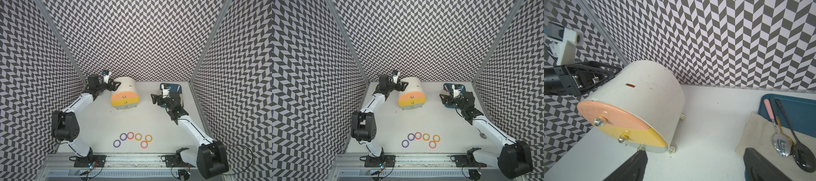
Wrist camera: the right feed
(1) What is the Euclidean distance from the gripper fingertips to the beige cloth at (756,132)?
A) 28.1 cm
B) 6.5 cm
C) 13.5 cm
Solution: A
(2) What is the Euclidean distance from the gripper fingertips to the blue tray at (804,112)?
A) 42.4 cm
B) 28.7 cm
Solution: A
